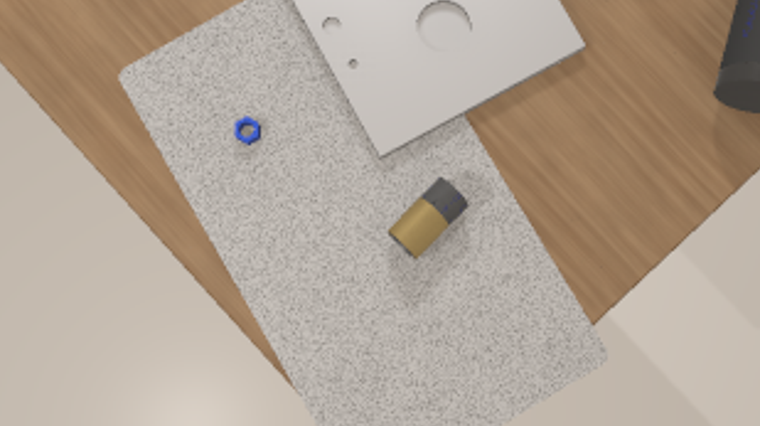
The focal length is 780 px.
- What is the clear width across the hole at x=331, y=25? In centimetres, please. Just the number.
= 1.6
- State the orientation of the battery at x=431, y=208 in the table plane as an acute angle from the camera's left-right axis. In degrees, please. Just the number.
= 46
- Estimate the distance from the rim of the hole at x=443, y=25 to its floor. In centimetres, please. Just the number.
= 0.6
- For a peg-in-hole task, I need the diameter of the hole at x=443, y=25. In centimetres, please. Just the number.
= 4.5
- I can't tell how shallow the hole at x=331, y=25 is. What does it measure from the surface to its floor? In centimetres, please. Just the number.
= 0.4
